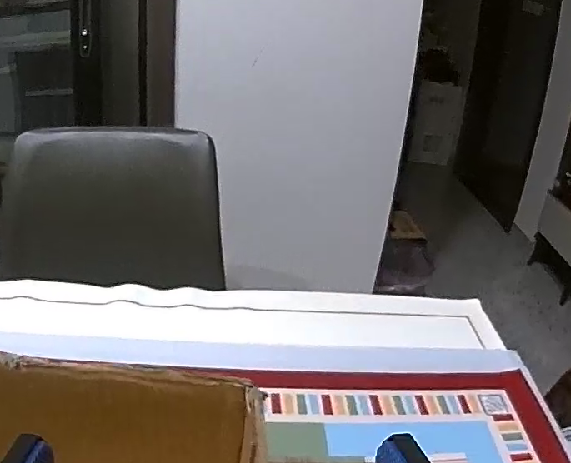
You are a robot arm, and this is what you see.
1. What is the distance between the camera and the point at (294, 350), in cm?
Approx. 52.7 centimeters.
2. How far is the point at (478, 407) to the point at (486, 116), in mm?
Approx. 2905 millimeters.
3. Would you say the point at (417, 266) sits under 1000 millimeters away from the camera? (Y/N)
N.
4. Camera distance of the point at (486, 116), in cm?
Approx. 301.8 centimeters.
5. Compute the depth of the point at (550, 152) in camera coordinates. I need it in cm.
Approx. 228.3 centimeters.
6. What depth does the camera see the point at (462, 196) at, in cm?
Approx. 307.5 centimeters.
